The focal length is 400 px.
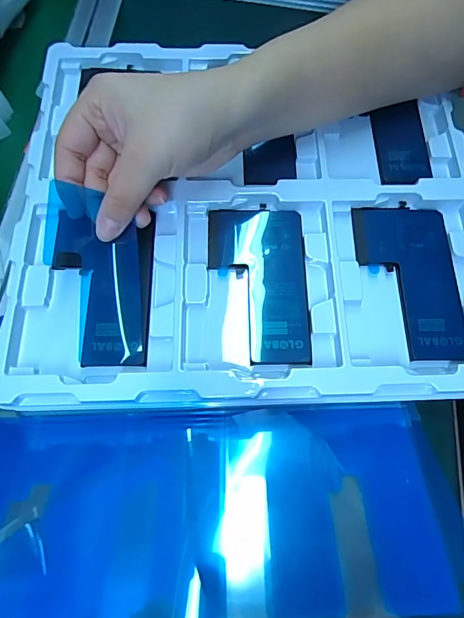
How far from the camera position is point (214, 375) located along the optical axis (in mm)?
239

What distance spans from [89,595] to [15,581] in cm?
3.8

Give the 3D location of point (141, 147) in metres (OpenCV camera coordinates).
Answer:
(-0.049, -0.090, 0.218)

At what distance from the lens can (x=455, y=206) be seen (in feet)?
0.909

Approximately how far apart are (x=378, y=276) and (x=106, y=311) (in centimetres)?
18.1

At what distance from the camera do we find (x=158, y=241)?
0.273m

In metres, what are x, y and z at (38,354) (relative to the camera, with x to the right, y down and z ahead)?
(-0.120, 0.028, 0.254)

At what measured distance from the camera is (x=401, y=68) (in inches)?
10.26

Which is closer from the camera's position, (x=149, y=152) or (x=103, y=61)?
(x=149, y=152)

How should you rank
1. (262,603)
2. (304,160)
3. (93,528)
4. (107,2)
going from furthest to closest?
(107,2), (304,160), (93,528), (262,603)

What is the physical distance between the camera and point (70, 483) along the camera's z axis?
0.248 meters

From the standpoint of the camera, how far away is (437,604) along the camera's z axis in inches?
7.96

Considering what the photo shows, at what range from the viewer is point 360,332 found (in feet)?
0.844

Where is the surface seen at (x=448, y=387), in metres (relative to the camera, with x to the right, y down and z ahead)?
(0.130, 0.046, 0.235)

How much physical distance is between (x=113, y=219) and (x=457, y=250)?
22.9 cm

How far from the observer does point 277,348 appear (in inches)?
9.84

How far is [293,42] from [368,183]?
0.104 metres

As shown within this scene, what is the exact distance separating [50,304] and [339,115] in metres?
0.236

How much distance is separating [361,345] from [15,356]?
217 mm

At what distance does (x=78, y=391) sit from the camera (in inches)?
9.32

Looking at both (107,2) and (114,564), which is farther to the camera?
(107,2)

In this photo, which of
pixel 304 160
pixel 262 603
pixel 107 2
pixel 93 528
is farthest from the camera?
pixel 107 2

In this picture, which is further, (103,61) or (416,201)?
(103,61)
